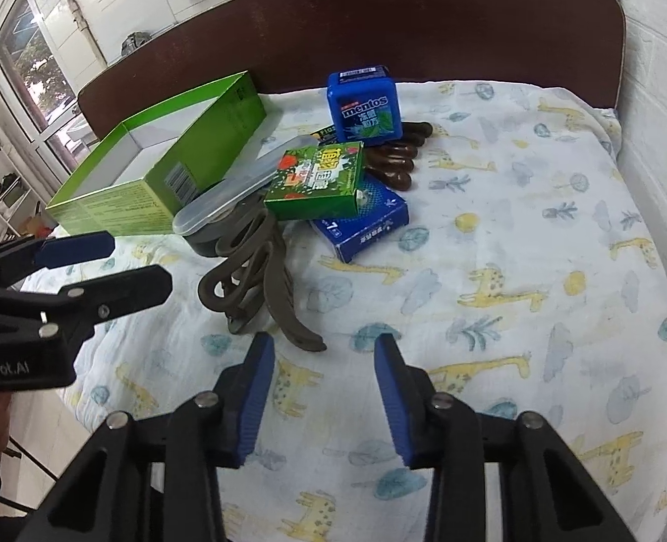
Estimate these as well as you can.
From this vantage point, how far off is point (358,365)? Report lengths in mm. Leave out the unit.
155

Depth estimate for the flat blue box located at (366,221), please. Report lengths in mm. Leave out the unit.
189

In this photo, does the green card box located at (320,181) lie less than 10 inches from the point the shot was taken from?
yes

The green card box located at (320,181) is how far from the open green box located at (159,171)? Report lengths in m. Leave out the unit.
0.137

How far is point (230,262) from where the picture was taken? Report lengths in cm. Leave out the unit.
17.4

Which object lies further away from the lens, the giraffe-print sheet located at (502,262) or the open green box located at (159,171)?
open green box

